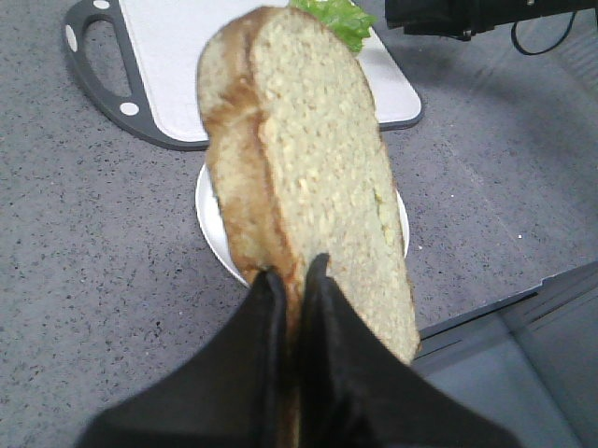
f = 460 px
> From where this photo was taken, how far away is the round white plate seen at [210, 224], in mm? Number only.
358
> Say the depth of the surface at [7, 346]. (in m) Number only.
0.280
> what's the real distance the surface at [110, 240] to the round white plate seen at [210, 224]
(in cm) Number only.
7.3
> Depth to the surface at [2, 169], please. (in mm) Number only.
345
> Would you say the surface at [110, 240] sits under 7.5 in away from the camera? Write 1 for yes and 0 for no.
0
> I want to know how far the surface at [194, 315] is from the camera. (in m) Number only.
0.323
